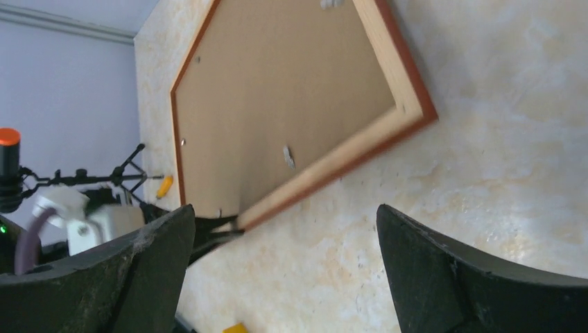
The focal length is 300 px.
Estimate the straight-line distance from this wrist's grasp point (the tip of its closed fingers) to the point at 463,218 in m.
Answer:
0.13

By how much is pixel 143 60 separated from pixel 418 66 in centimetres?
76.7

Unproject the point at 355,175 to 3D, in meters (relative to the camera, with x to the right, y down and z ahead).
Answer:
(0.056, 0.007, 0.274)

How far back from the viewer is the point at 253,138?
0.38 m

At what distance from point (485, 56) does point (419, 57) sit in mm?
45

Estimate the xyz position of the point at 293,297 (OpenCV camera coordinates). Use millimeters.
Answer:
(-1, 152, 352)

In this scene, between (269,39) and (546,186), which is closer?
(546,186)

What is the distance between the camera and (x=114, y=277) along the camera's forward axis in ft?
0.26

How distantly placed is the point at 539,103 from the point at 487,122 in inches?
1.09

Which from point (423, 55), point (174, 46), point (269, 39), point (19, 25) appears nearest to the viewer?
point (423, 55)

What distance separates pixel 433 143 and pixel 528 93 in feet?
0.21

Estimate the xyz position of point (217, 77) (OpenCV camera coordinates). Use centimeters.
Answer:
(-11.7, -13.8, 45.3)

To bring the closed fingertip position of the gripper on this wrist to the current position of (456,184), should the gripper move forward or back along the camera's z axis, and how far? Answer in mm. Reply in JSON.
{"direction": "forward", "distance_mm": 58}

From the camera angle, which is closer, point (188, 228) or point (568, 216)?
point (188, 228)

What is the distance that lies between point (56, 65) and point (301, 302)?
2.849 feet

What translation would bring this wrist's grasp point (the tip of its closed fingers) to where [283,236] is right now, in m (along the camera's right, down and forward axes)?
(-0.009, 0.061, 0.212)

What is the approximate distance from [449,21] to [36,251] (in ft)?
1.11

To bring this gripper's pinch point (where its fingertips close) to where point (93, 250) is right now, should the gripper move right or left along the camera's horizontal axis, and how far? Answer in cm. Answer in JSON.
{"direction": "left", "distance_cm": 5.6}

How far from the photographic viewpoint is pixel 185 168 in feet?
1.88

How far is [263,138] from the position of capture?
35.9cm

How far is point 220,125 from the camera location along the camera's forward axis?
0.45 metres

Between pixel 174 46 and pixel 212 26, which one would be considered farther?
pixel 174 46

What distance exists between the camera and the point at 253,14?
14.53 inches

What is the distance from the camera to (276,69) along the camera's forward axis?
33.6cm

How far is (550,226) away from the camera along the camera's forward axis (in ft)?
0.56

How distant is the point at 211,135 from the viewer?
0.48 metres

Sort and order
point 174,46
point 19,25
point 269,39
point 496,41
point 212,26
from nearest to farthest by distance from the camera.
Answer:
point 496,41 → point 269,39 → point 212,26 → point 174,46 → point 19,25
